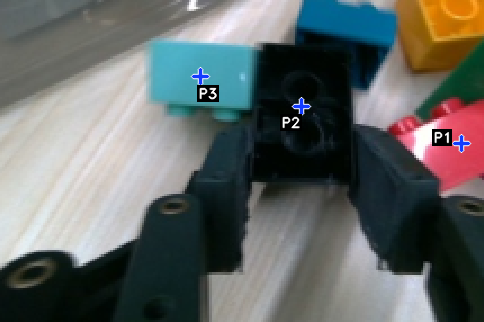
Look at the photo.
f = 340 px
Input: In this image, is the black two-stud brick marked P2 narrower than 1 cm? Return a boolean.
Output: False
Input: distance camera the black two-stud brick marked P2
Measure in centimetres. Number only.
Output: 9.5
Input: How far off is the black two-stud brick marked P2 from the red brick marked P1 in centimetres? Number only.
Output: 4.6
